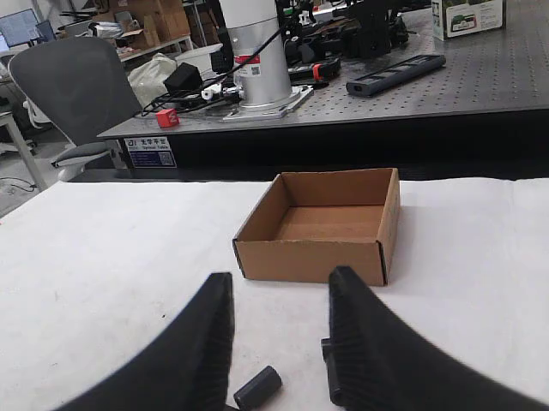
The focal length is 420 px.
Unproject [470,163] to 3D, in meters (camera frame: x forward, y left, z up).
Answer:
(0.561, -0.255, 0.032)

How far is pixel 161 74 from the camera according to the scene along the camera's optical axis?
8.480 feet

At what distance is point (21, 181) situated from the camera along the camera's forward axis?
219.9cm

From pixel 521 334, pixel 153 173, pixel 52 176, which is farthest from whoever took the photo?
pixel 52 176

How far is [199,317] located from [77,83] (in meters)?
1.532

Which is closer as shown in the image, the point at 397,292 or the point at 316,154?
the point at 397,292

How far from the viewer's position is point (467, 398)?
0.205ft

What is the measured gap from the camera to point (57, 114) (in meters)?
1.376

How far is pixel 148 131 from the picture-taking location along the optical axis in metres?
0.818

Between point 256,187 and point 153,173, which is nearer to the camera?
point 256,187

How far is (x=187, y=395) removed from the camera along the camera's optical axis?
71 mm

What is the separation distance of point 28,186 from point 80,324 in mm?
2080

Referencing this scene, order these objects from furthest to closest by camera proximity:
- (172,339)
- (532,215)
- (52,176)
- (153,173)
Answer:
(52,176)
(153,173)
(532,215)
(172,339)

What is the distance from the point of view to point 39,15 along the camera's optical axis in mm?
3040

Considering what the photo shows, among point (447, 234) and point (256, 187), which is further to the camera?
point (256, 187)

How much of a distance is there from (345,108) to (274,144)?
131 millimetres

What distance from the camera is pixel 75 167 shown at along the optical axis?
1.266m

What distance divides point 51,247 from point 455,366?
616mm

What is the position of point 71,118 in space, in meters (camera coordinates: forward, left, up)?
(1.411, 0.689, 0.230)

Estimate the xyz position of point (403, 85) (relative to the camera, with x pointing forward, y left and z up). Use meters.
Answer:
(0.737, -0.219, 0.179)

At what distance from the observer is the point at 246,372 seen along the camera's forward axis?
0.320m

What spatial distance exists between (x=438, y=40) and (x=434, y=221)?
73.2 cm

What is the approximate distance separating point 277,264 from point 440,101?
0.383 m
